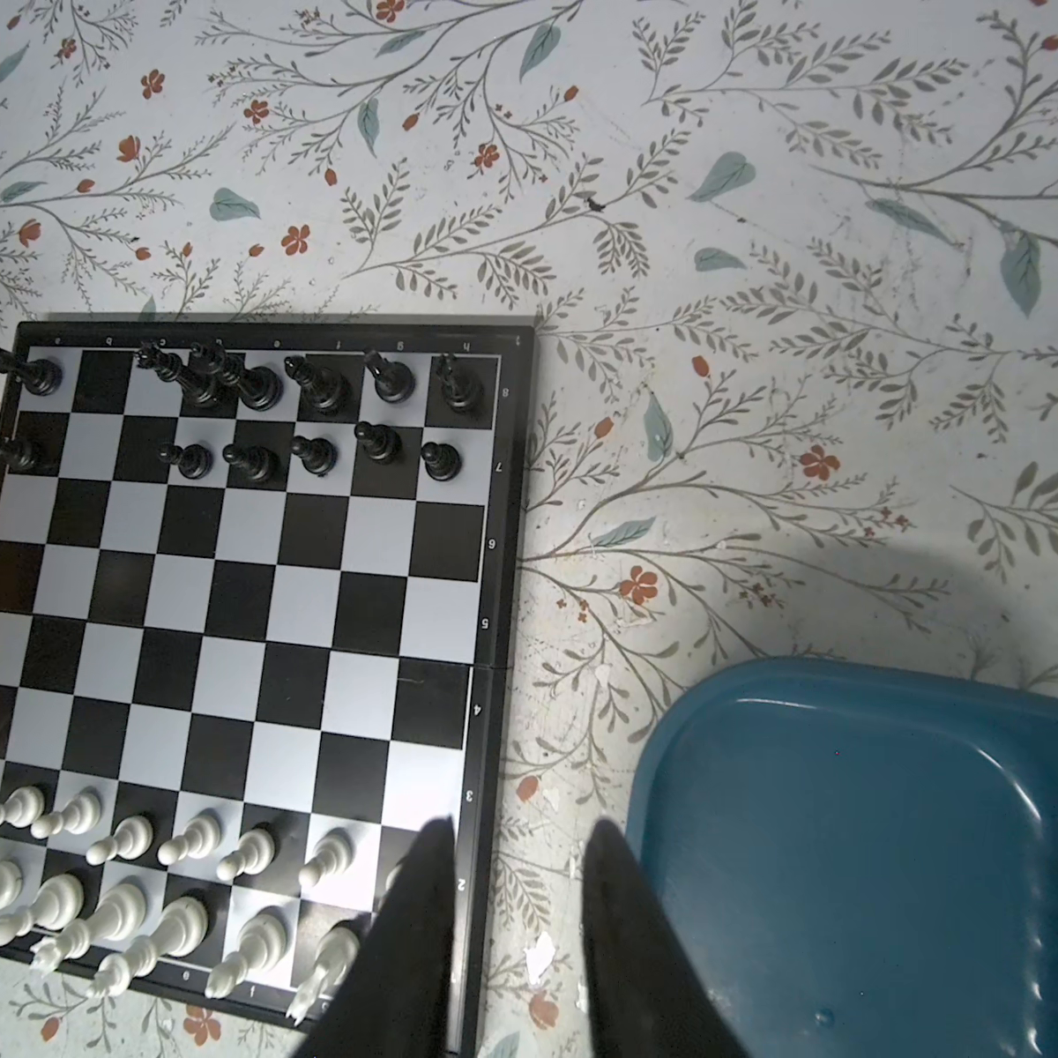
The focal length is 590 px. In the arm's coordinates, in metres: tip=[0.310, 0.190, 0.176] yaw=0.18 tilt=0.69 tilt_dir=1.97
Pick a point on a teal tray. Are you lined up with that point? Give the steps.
Teal tray: at (942, 871)
Going straight down, the gripper lands at: (585, 724)
Error right in the image ≈ 0.132 m
Error up in the image ≈ -0.047 m
Image right, in the arm's axes = (cos(yaw), sin(yaw)) = (cos(0.18), sin(0.18)) = (0.984, 0.179)
Image up, in the arm's axes = (-sin(yaw), cos(yaw)) = (-0.179, 0.984)
Move = error right × image right + error up × image up = 0.132 × (0.984, 0.179) + (-0.047) × (-0.179, 0.984) = (0.138, -0.023) m
Goal = tip + move = (0.310, 0.190) + (0.138, -0.023) = (0.448, 0.167) m
Distance to move = √(0.138² + (-0.023)²) = 0.140 m
Lined up (within 0.02 m)? 0.140 ≥ 0.02, so no
